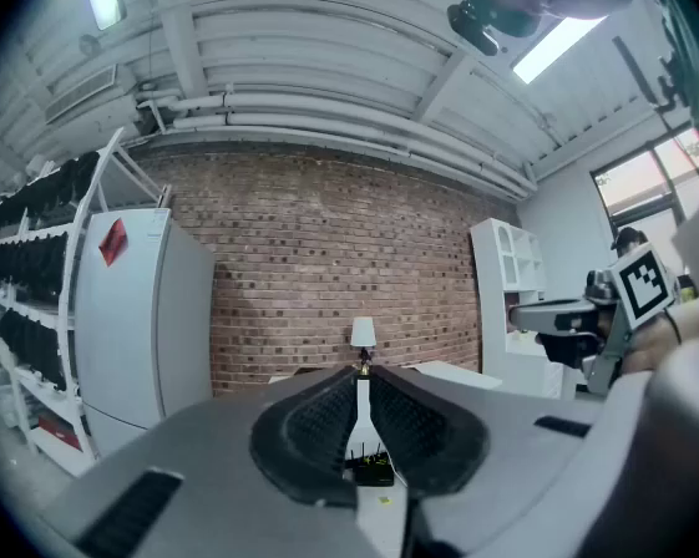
Checking: how far is the surface at (232, 137) from my camera right now in meters?
1.26 m

Pick the farther one: the surface at (263, 141) or the surface at (494, 177).
the surface at (494, 177)

quick check: the surface at (348, 364) or the surface at (487, 163) closer to cam?
the surface at (348, 364)

From where this photo was taken, how far away is the surface at (444, 135) in meters?
1.22 m

What distance separates the surface at (232, 137) from the surface at (444, 135) in meters?
1.82 m

